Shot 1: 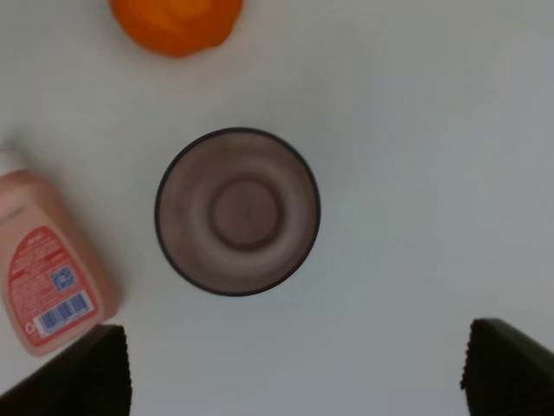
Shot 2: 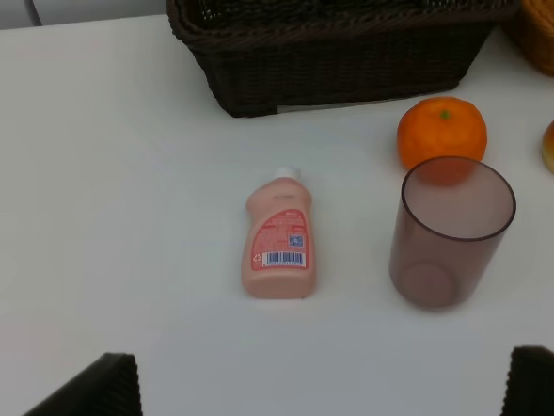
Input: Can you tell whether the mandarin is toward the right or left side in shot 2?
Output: Right.
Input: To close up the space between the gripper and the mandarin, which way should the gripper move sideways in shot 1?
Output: Left.
